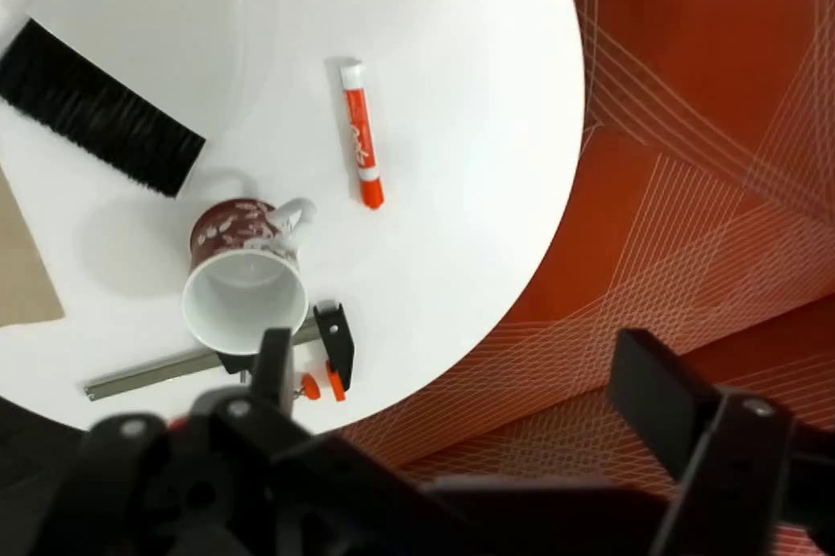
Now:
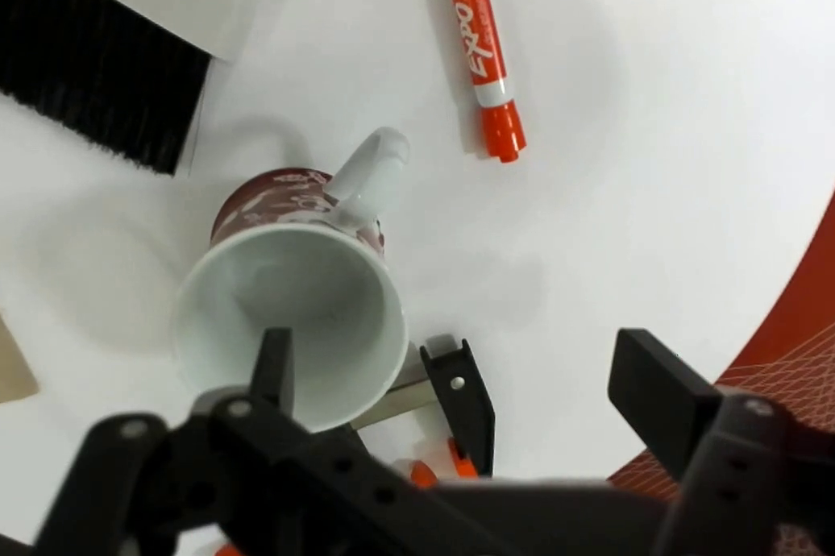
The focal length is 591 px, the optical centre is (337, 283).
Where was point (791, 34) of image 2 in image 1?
[534, 154]
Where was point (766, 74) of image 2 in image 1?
[520, 174]
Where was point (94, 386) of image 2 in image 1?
[102, 316]
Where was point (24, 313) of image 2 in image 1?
[62, 268]
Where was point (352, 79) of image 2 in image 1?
[288, 153]
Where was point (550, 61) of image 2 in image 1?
[402, 155]
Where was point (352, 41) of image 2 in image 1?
[290, 133]
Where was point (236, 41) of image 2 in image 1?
[221, 126]
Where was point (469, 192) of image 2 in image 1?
[350, 220]
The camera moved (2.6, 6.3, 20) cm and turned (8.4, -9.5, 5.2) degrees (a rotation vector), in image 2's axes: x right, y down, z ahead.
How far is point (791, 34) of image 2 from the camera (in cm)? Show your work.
Same point in image 1: (534, 154)
Lens distortion: small
Corrected for the turn = (534, 154) rotated by (-8.4, 9.5, -5.2) degrees = (634, 214)
Shift in y = 214 - 34 = 180 px
Pixels from centre = 214 - 283 = -69 px
Depth = (focal length * move down - pixels from centre * move ahead) / shift = (591 * 6.3 - (-69) * 20) / 180 = (3723.3 - (-1380)) / 180 = 5103.3 / 180 = 28.4 cm
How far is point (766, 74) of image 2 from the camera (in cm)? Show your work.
Same point in image 1: (520, 174)
Lens distortion: small
Corrected for the turn = (520, 174) rotated by (-8.4, 9.5, -5.2) degrees = (622, 236)
Shift in y = 236 - 74 = 162 px
Pixels from centre = 236 - 283 = -47 px
Depth = (focal length * move down - pixels from centre * move ahead) / shift = (591 * 6.3 - (-47) * 20) / 162 = (3723.3 - (-940)) / 162 = 4663.3 / 162 = 28.8 cm
